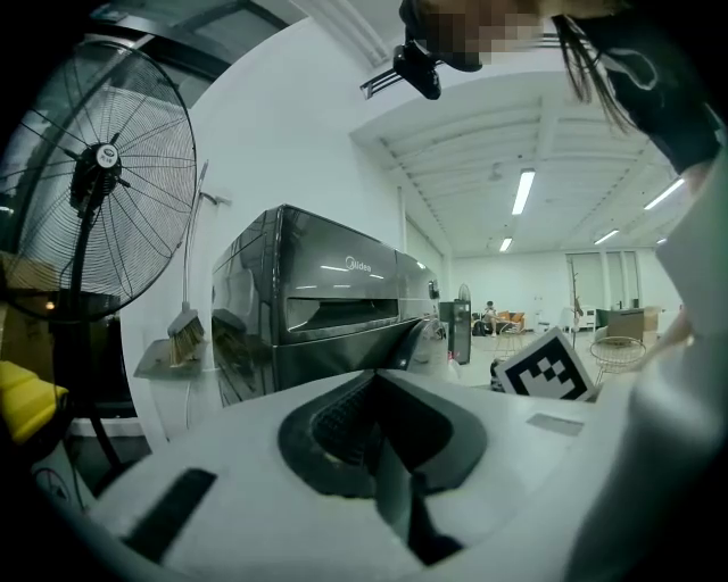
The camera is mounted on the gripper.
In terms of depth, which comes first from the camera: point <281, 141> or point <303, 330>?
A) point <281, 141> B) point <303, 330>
B
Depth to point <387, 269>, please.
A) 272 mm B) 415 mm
A
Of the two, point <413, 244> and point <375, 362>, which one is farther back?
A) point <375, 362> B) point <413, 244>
B
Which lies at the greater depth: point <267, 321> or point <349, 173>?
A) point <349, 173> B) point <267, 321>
A
